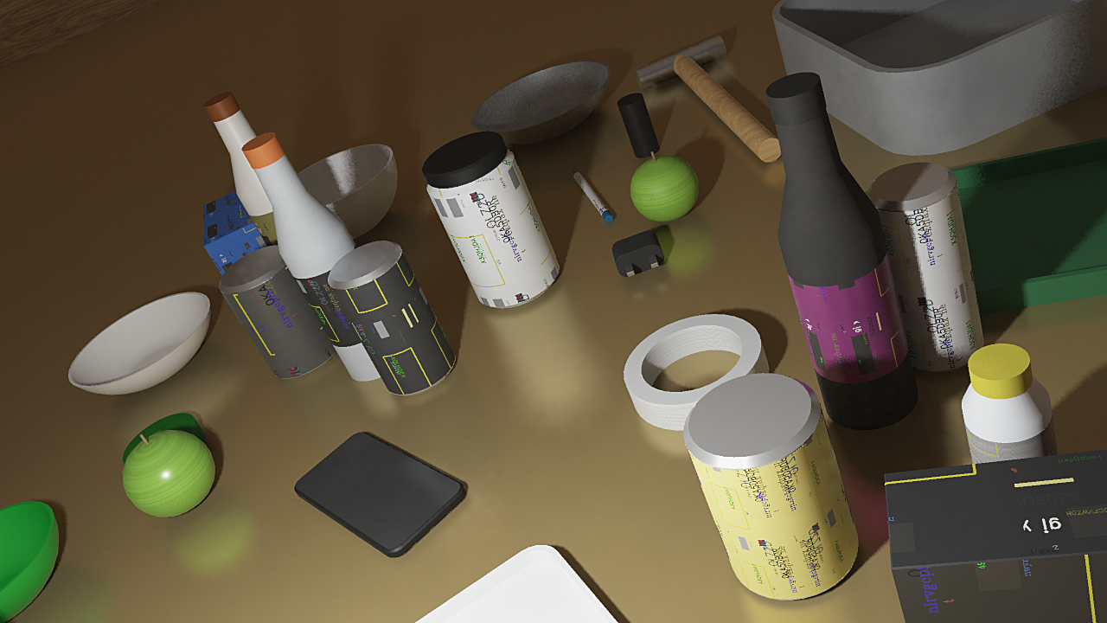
**Check whether the phone at x=380, y=493 lies at a greater depth than the pen at x=593, y=196. Format: JSON**
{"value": false}

**Is the separation between pixel x=722, y=247 and the camera under 0.5m? Format: JSON**
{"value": false}

**Length of the straight line joining pixel x=836, y=315 and the pen at x=593, y=196 in m? Format: JSON**
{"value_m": 0.475}

